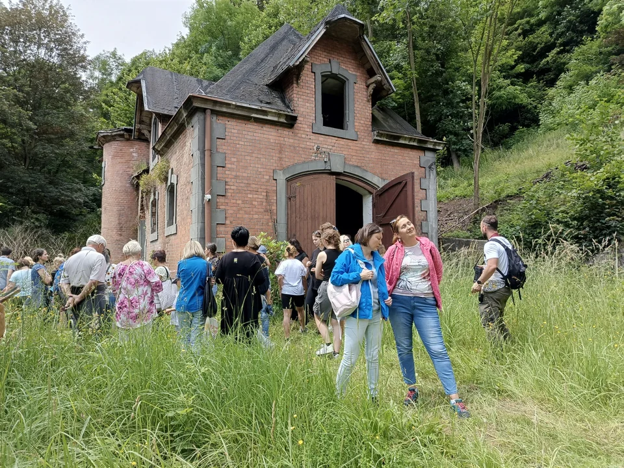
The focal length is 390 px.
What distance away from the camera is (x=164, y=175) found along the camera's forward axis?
1169cm

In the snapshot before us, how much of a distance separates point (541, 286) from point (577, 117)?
8545 millimetres

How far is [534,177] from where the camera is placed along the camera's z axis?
16.0 m

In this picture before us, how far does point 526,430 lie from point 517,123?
1046 inches

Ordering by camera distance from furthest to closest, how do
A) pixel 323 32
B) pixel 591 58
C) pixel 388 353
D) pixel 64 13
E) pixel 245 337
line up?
pixel 64 13, pixel 591 58, pixel 323 32, pixel 388 353, pixel 245 337

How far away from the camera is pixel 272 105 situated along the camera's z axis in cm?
949

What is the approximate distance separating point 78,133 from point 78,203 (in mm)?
4700

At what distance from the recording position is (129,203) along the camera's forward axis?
59.8 feet

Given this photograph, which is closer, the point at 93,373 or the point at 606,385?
the point at 93,373

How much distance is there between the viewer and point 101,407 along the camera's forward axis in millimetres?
2656

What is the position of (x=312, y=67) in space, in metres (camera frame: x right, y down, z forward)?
(0.01, -4.35, 10.06)

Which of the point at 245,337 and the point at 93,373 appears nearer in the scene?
the point at 93,373

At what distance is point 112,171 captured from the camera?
18.4m

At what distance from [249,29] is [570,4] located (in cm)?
2124

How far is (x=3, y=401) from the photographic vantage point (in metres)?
2.68

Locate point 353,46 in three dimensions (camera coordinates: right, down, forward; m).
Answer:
(1.16, -5.20, 10.69)

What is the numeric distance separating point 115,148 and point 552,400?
778 inches

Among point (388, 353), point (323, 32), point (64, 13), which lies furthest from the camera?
point (64, 13)

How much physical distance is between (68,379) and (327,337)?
10.4ft

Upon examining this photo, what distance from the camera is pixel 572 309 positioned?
5.46 meters

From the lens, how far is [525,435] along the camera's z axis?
9.95 ft

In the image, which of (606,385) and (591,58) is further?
(591,58)

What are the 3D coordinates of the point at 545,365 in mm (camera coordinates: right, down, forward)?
(2485, 1400, 4102)
